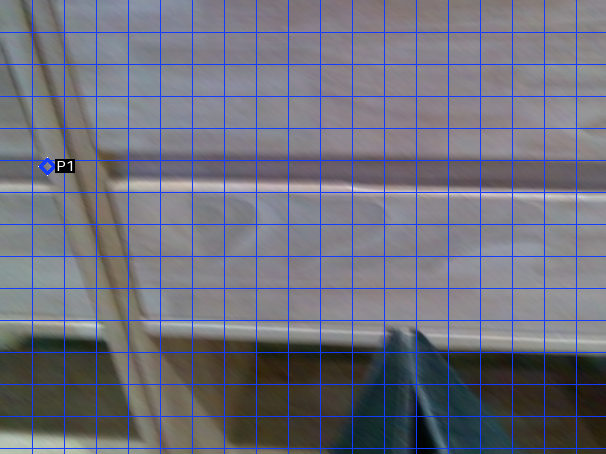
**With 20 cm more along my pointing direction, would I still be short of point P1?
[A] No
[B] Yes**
[B]

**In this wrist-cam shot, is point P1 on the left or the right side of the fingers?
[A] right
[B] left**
[B]

